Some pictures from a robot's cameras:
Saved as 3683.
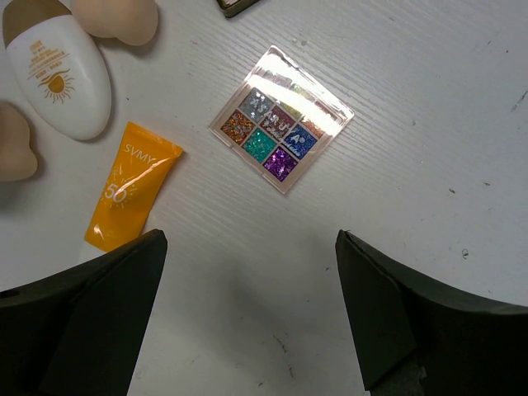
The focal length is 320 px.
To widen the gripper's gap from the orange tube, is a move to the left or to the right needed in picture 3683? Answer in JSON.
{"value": "right"}
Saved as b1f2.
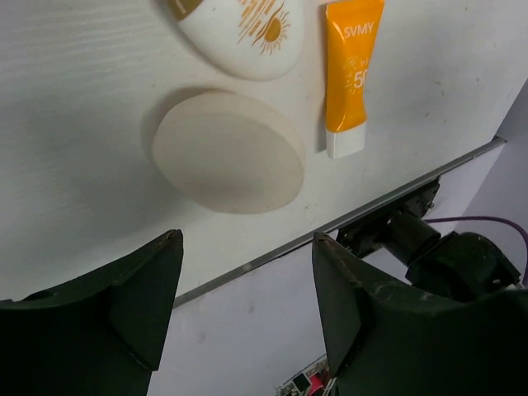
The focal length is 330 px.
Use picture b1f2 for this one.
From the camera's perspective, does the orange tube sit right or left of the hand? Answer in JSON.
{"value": "right"}
